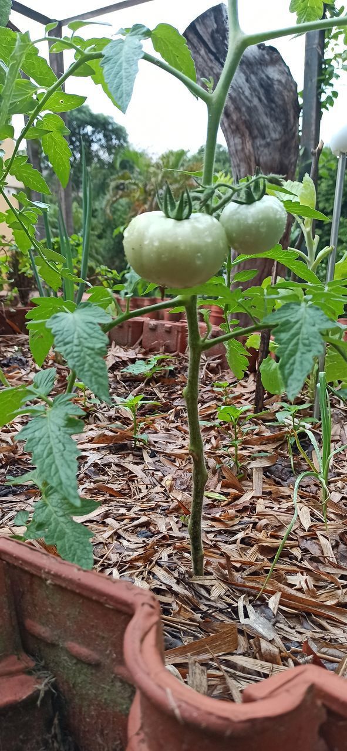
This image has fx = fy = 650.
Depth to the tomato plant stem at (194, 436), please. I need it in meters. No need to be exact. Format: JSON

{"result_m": 0.52}

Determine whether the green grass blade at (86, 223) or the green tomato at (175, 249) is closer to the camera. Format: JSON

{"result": "green tomato"}

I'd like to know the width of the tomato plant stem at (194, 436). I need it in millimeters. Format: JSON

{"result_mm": 9}

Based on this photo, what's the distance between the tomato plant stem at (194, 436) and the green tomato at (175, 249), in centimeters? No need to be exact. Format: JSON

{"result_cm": 18}

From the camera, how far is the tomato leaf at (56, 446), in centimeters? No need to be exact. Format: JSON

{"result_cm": 40}

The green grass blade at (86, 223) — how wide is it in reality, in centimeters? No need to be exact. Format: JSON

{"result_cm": 1}

